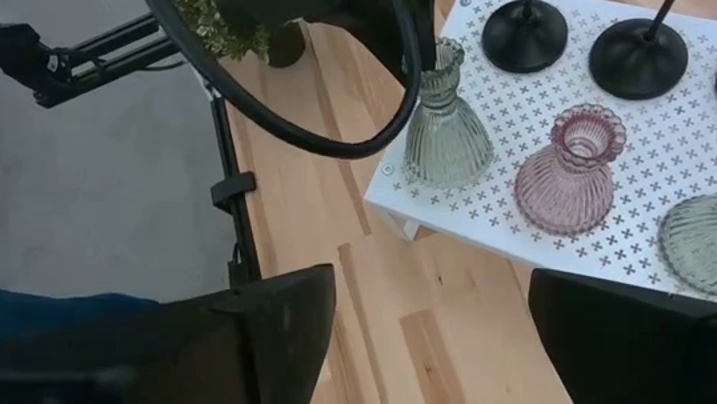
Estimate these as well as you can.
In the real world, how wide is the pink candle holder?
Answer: 5.4 cm
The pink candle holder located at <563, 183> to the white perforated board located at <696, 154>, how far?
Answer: 11.5 cm
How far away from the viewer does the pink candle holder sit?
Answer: 27.8 cm
